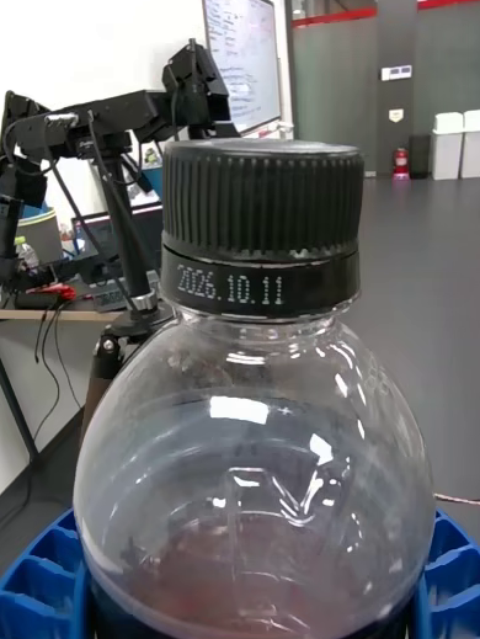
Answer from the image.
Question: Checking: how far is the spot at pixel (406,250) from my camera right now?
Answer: About 368.9 centimeters

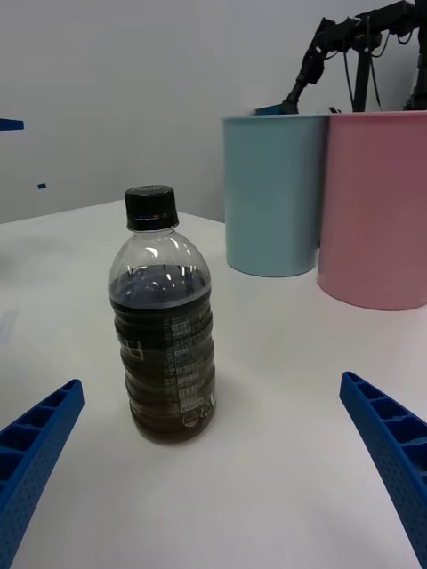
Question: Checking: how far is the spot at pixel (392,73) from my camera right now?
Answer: About 293.7 centimeters

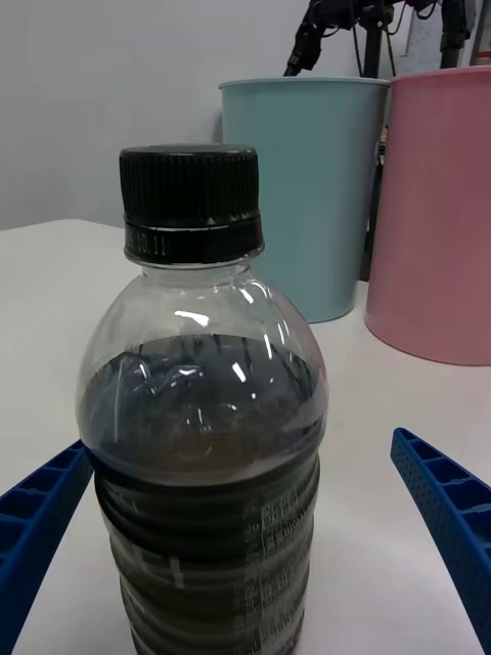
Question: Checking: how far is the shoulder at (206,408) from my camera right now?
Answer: About 8.9 centimeters

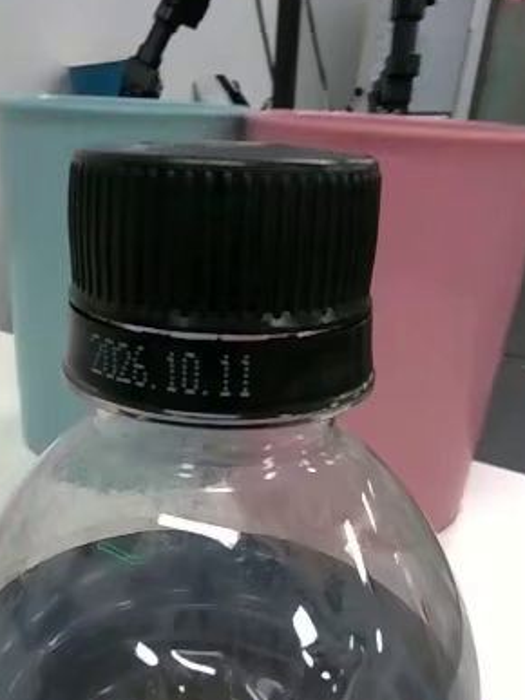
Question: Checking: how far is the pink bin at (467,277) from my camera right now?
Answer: About 35.6 centimeters

